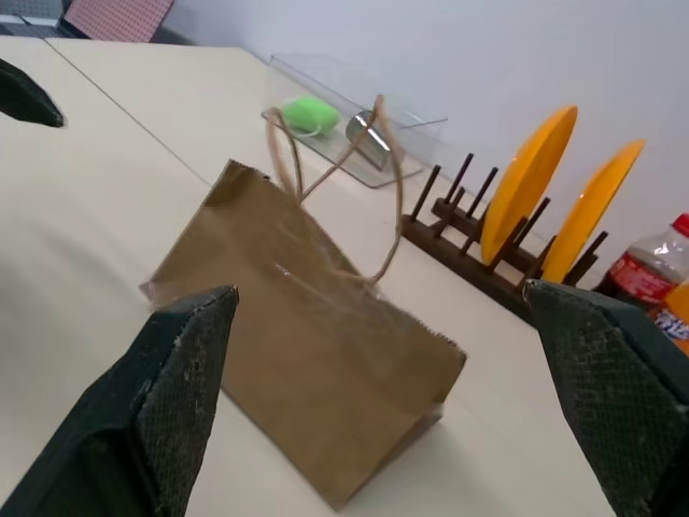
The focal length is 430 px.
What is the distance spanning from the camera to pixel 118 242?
36.0 cm

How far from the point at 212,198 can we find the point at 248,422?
0.495 ft

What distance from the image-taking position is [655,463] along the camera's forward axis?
0.06 metres

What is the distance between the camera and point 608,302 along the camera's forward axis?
79 mm

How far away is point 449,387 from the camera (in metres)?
0.22

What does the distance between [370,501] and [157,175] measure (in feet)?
1.22

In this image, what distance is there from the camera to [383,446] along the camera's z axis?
235 millimetres

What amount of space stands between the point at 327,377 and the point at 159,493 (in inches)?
7.61

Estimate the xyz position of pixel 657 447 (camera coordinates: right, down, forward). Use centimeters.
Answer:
(4.7, 2.8, 6.2)

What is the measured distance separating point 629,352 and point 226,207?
25.5cm

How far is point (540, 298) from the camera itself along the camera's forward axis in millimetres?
96

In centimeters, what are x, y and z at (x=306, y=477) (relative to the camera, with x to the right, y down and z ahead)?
(-2.0, 13.3, 25.7)

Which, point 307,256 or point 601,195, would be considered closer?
point 307,256

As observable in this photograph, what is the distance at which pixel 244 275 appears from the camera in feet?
0.91

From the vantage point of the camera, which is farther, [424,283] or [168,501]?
[424,283]

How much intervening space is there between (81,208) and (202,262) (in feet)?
0.56

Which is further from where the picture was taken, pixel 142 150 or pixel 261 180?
pixel 142 150

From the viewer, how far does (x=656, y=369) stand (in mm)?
63

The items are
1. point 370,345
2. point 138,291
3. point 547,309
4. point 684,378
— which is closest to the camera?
point 684,378

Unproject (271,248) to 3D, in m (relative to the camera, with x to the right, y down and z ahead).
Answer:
(-0.042, -0.007, 0.268)

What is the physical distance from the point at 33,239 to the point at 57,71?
1.158 ft

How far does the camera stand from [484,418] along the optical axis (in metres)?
0.35

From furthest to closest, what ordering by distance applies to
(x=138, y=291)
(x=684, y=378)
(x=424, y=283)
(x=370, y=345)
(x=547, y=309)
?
(x=424, y=283) → (x=138, y=291) → (x=370, y=345) → (x=547, y=309) → (x=684, y=378)
